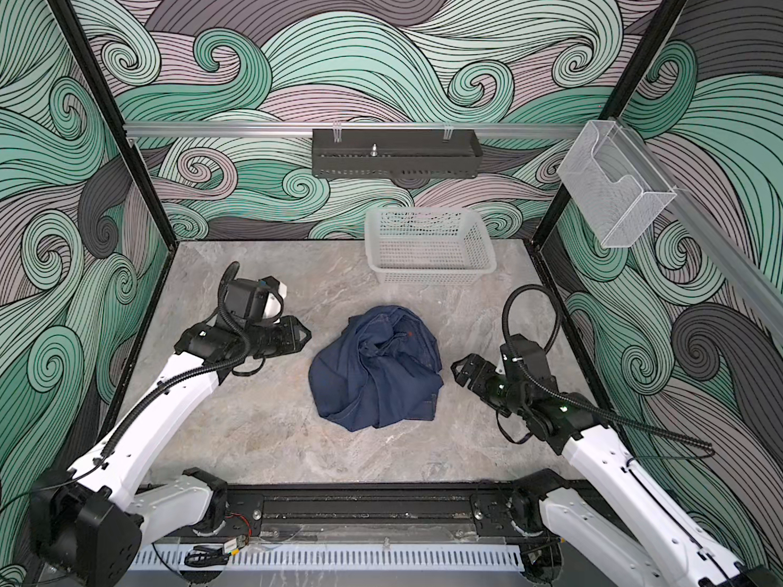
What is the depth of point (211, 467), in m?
0.812
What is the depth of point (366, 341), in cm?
89.3
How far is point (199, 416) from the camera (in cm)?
87.8
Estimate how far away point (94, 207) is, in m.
0.900
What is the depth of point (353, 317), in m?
1.046
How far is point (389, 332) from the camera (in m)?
0.904
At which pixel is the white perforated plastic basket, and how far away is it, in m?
(405, 244), 1.239 m
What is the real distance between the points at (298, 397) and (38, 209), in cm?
65.4
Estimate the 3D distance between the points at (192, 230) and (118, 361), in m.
0.464
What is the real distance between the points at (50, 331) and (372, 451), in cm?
70.0
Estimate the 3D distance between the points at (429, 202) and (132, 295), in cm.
90.4
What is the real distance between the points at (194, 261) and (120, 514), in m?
0.879
